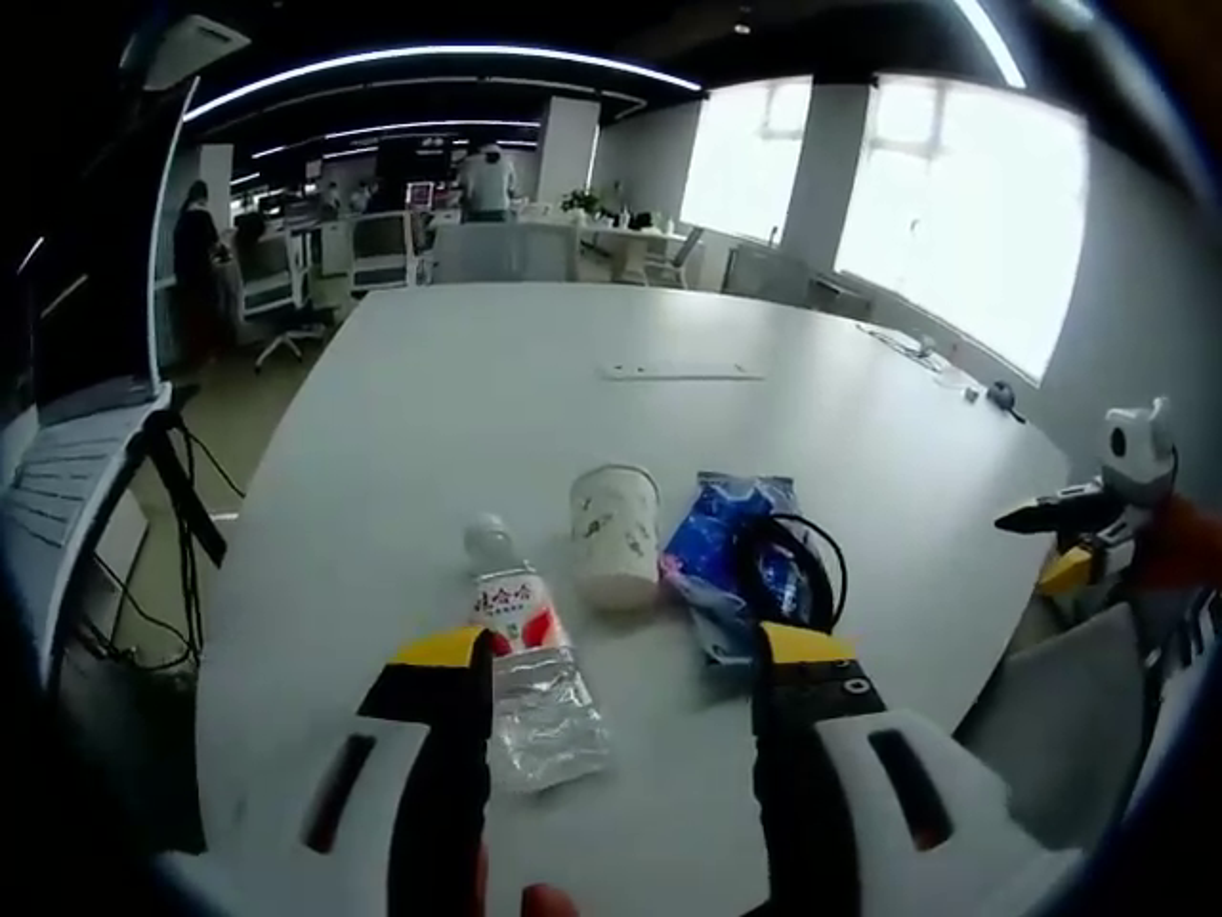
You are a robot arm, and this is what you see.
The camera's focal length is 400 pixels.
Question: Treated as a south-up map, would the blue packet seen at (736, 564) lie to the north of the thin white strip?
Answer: yes

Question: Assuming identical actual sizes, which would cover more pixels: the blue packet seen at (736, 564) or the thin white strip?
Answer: the blue packet

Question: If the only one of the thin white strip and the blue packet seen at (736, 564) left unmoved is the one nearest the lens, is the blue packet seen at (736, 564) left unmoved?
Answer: yes

